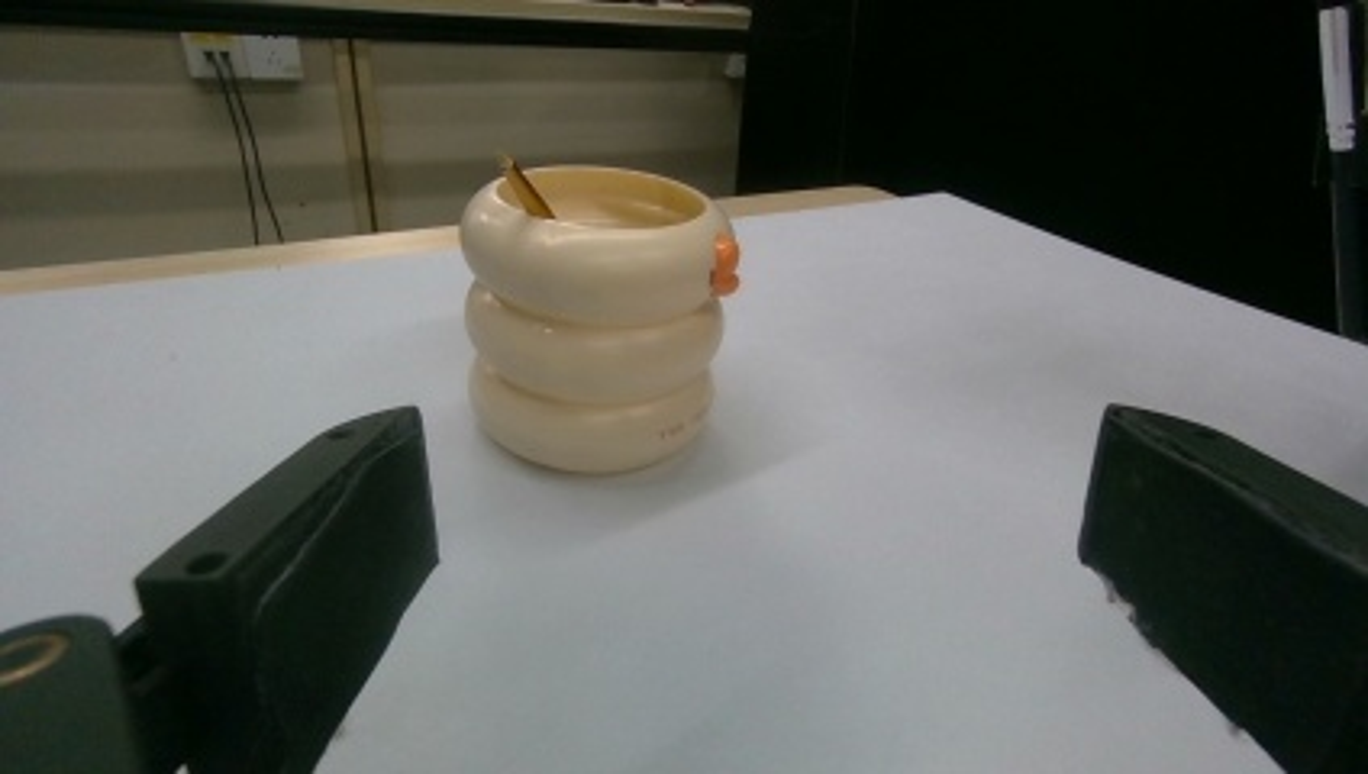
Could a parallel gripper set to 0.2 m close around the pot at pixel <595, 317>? yes
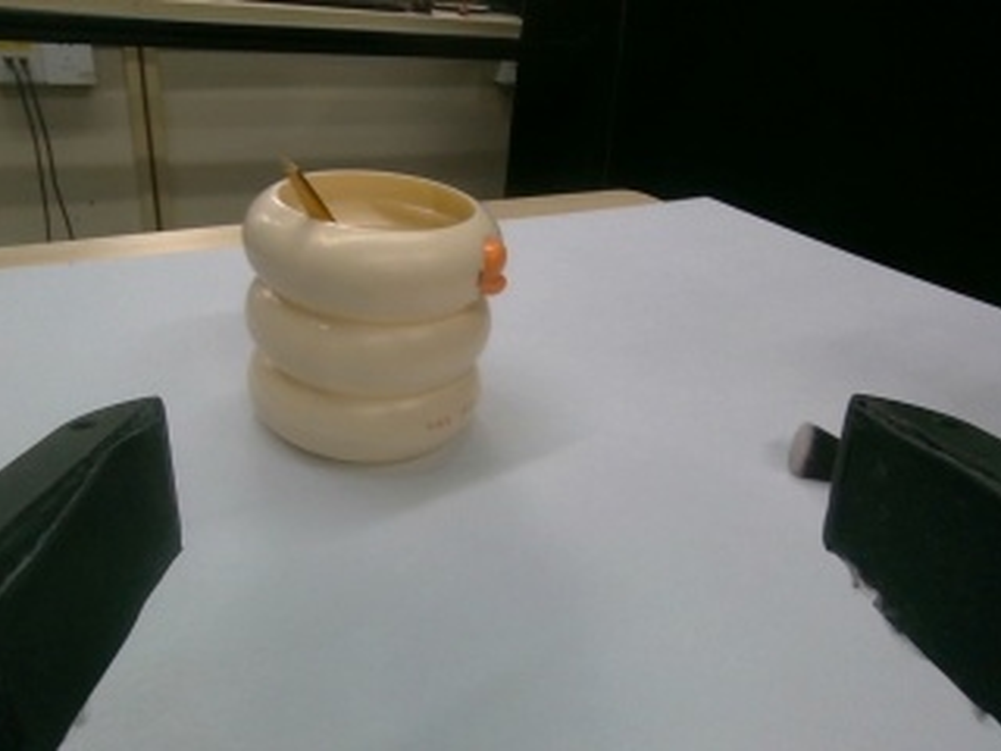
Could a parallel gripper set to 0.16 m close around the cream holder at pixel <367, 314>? yes
